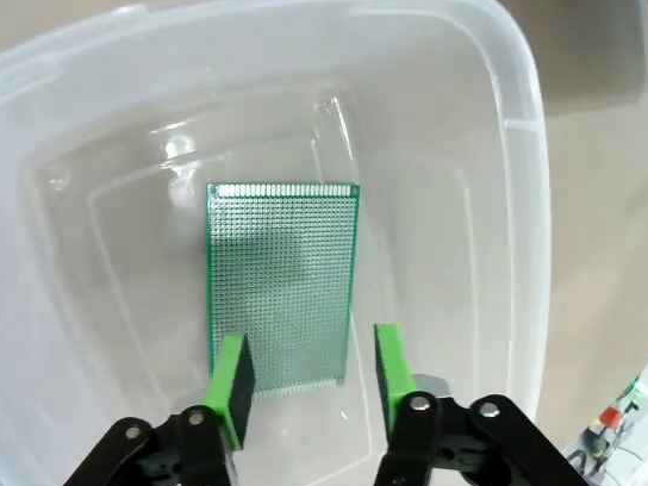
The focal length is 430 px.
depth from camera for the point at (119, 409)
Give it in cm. 20.5 cm
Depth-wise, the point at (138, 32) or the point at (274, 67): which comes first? the point at (138, 32)
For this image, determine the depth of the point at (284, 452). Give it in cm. 25.9 cm
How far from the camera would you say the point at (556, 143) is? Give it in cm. 29.5 cm
